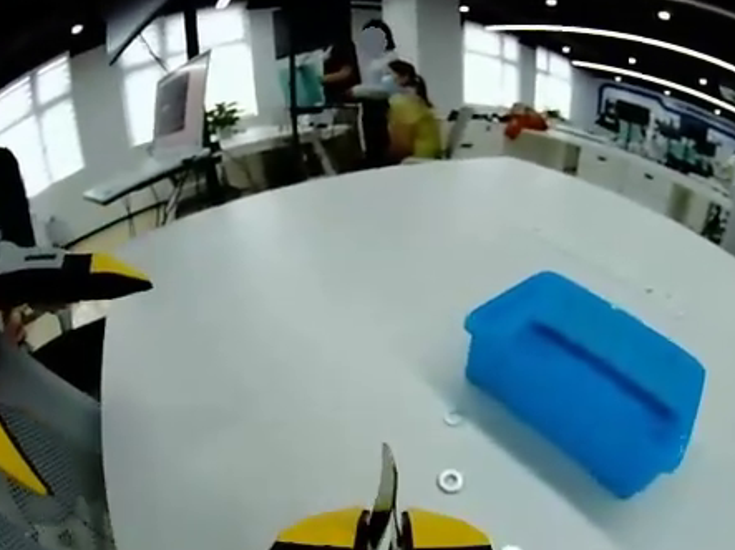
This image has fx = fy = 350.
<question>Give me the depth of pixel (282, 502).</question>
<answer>16.5 centimetres</answer>
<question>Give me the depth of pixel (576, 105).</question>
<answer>497.2 centimetres</answer>
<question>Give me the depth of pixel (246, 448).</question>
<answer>19.9 centimetres</answer>
